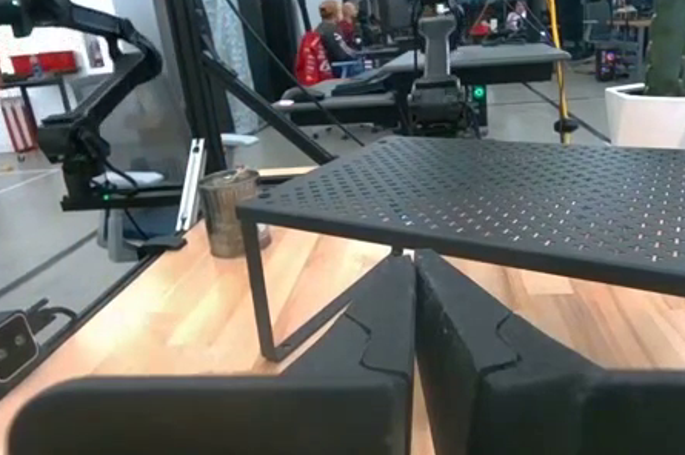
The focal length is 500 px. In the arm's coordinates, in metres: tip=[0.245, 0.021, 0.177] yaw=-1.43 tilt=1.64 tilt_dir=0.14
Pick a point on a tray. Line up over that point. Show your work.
Tray: pixel (541, 206)
Where the gripper would land: below the image
Offset right in the image: about 0.090 m
Offset up in the image: about 0.188 m
Image right, in the arm's axes = (cos(yaw), sin(yaw)) = (cos(-1.43), sin(-1.43)) = (0.140, -0.990)
Image up, in the arm's axes = (-sin(yaw), cos(yaw)) = (0.990, 0.140)
Move = offset right * image right + offset up * image up = 0.090 * (0.140, -0.990) + 0.188 * (0.990, 0.140) = (0.199, -0.063) m
New position = tip + move = (0.245, 0.021) + (0.199, -0.063) = (0.444, -0.042) m
Length of the move = sqrt(0.199^2 + (-0.063)^2) = 0.209 m
Lined up to begin with (within 0.02 m)? 0.209 >= 0.02, so no
